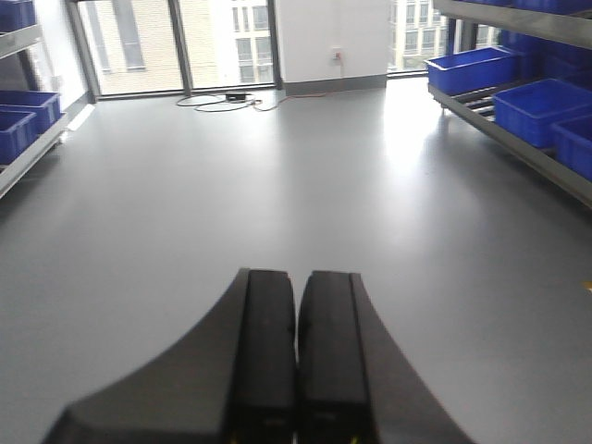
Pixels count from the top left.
How far away does the spot at (x=215, y=211) sit from the point where this was shot? In feet, please. Answer in JSON.

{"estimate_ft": 6.7}

How far away does the spot at (x=382, y=157) sit from the point where this was shot? In feet, please. Answer in JSON.

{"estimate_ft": 8.1}

How far away does the spot at (x=256, y=294) sit from the point where this was shot? In feet, please. Answer in JSON.

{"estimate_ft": 0.4}

How far away does the spot at (x=32, y=64) sit from the point where this was shot? In feet, please. Answer in JSON.

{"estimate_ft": 9.0}

How far away does the spot at (x=337, y=104) sit from the point where this was shot? In feet, please. Answer in JSON.

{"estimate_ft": 11.2}

How far away does the spot at (x=251, y=148) sit from the point where this was shot? In feet, please. Answer in JSON.

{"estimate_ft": 8.9}

What depth would a depth sensor at the camera report for the spot at (x=361, y=133)? In feet, please. Answer in JSON.

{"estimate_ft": 9.3}

